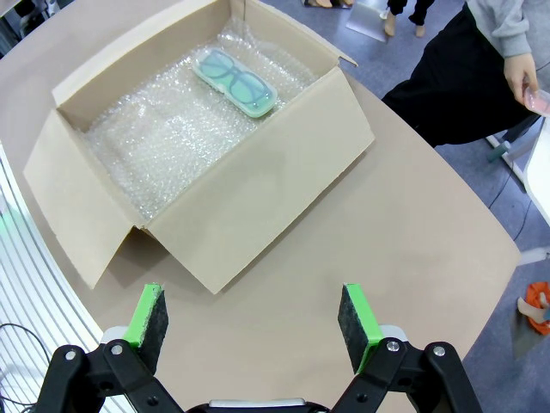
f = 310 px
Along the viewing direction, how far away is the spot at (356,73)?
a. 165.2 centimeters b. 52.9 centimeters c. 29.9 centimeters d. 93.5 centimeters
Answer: a
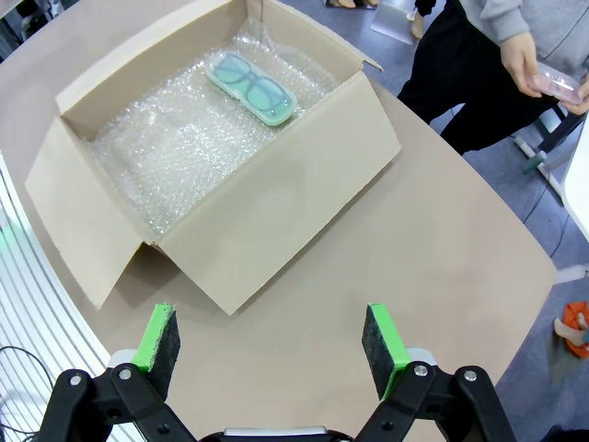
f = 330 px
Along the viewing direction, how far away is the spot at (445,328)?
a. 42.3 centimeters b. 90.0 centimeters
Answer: a
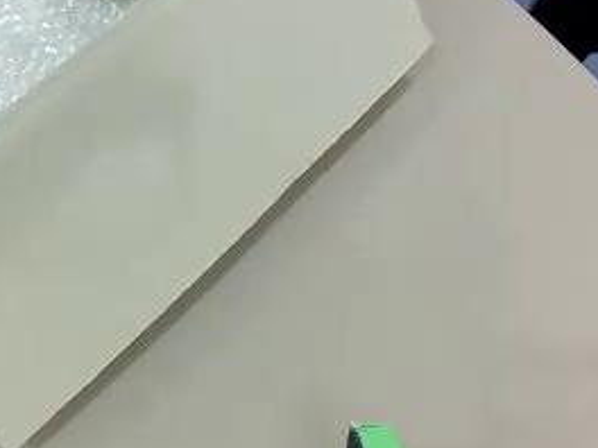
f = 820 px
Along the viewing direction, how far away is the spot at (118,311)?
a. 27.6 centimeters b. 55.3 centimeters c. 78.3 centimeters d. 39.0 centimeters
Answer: d
